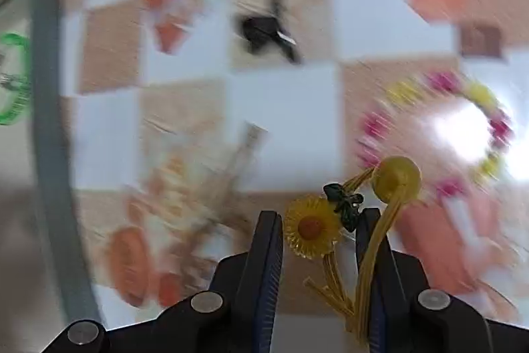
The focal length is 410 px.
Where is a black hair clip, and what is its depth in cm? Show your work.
Position in the image: (262, 31)
Endpoints: (243, 37), (283, 26)
Size in the image = sqrt((283 - 243)**2 + (37 - 26)**2) = 41 px
Actual size ~ 2.2 cm
Distance = focal length * actual size / size in the image = 410 * 2.2 / 41 = 22.0 cm
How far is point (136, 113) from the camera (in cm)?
24.4
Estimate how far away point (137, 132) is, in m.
0.24
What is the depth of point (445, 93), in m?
0.20
